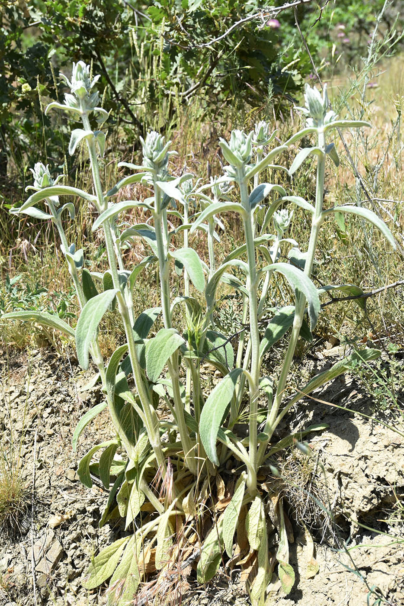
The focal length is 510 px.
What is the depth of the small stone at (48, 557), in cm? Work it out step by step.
Edges: (59, 541), (37, 571)
Actual size ≈ 15.2 cm
Size in pixels = √((59 - 37)² + (571 - 541)²) = 37 px
Distance = focal length × actual size / size in pixels = 510 × 15.2 / 37 = 209.5 cm
